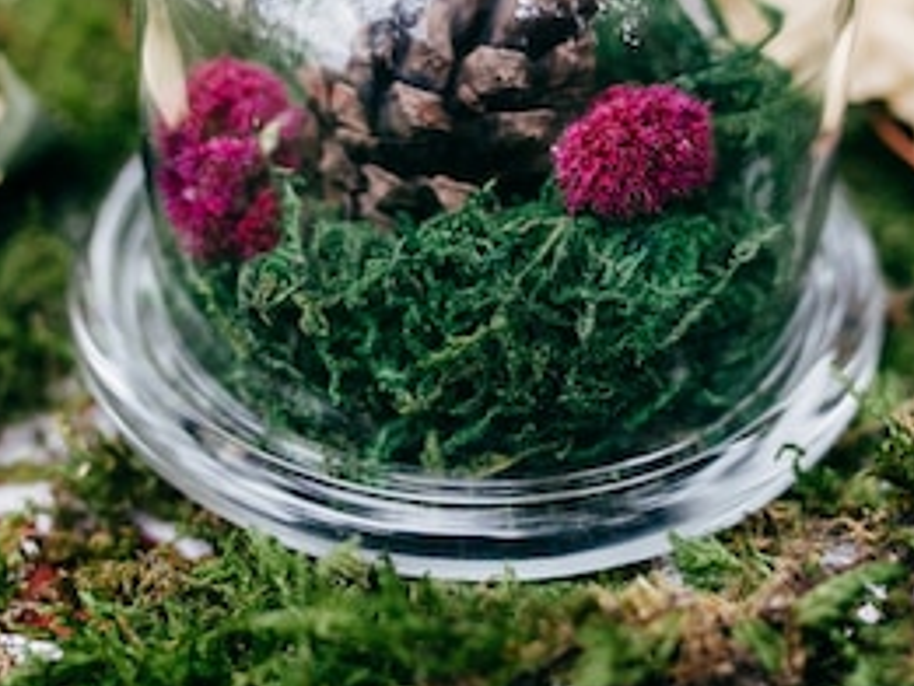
Tell me the distance from the camera to the glass base plate. Measure in cm. Roughly is fine. Just the number. 38
How much does the glass base plate measure along its longest side, in cm? Roughly is fine. Just the number. 9
What depth does the camera see the glass cloche at, in cm? Roughly is fine. Just the number. 37
how wide would u say the pink flower at (229, 159) is
Measure in cm. Roughly is fine. Just the number. 2
How far is the glass base plate at (464, 502) away from the pine cone at (460, 82), in cm? Roughly is fine. Just the number. 5
